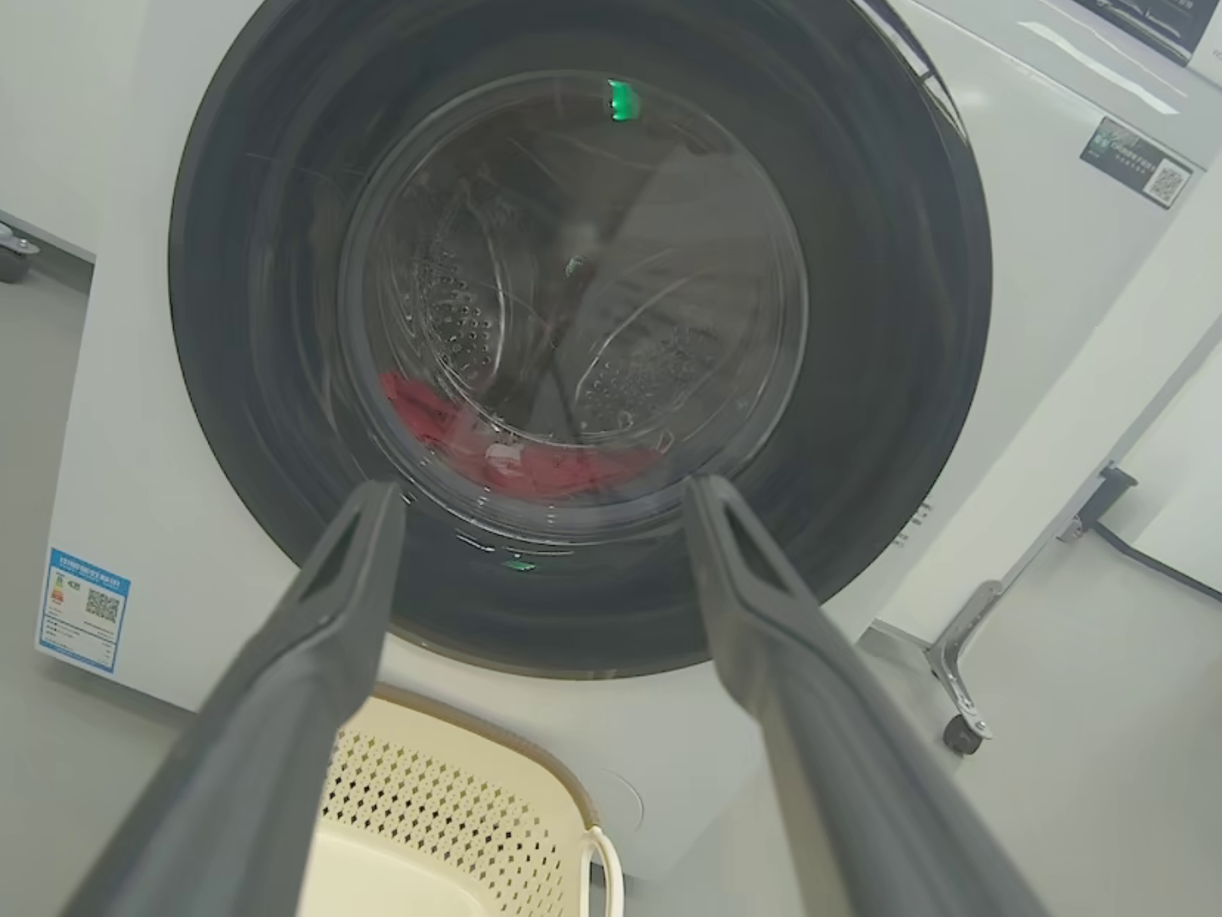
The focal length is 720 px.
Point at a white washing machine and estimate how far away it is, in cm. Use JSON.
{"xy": [663, 161], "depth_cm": 43.0}
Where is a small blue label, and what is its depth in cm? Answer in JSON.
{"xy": [86, 594], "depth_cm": 54.7}
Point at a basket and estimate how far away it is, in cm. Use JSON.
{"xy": [459, 833], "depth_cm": 56.7}
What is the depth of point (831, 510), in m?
0.45
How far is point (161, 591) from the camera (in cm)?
53.8
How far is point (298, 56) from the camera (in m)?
0.38
